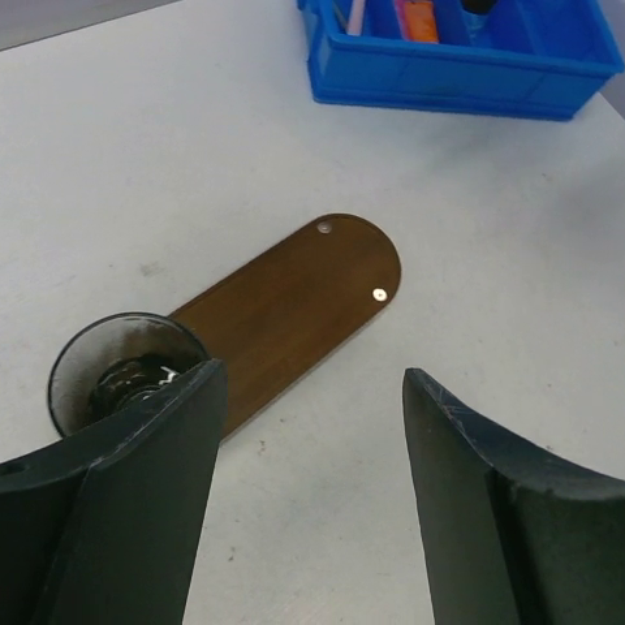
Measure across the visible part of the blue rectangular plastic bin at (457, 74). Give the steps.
Actual size ≈ 34.8 cm
Opposite edges: (309, 59), (621, 59)
Size in pixels = 621 - 309 = 312 px
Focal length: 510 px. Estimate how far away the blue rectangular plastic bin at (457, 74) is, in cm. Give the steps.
Distance = focal length · actual size / size in pixels = 510 · 34.8 / 312 = 56.9 cm
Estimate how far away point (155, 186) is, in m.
0.458
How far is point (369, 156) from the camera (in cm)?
53.4
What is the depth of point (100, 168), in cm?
45.1
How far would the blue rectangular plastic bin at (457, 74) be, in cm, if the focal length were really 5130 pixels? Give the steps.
Distance = focal length · actual size / size in pixels = 5130 · 34.8 / 312 = 572.2 cm
